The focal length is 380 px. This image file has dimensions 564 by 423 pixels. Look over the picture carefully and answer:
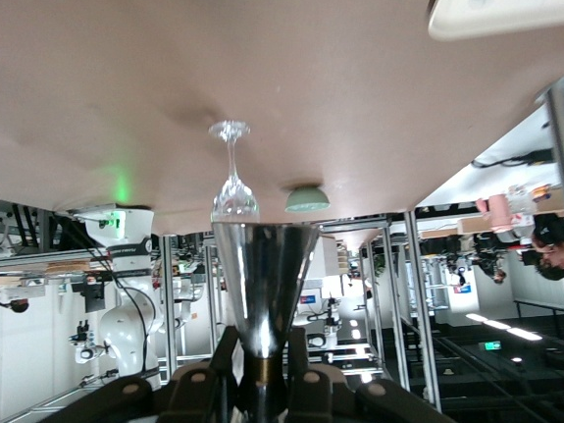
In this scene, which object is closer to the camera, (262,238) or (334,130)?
(262,238)

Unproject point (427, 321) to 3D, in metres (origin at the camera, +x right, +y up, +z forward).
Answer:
(0.636, -0.481, 1.639)

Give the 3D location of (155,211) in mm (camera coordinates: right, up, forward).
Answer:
(-419, 0, 1266)

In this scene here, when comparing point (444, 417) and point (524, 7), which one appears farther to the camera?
point (524, 7)

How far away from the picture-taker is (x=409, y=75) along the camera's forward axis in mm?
505

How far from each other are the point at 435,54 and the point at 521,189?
128.8cm

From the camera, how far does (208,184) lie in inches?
38.36

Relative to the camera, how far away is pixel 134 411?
0.345 feet

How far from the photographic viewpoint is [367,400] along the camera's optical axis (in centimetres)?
10.4

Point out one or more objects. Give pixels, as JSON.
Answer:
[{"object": "glass", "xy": [232, 176]}]

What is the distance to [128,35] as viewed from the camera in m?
0.378

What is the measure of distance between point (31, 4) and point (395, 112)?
19.61 inches

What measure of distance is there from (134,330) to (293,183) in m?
0.601

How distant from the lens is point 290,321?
133 mm

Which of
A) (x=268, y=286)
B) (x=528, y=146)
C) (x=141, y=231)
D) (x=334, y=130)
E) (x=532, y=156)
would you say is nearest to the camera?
(x=268, y=286)

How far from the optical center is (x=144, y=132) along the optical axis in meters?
0.613

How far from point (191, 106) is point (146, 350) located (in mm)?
820

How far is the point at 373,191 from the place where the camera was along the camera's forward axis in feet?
4.183
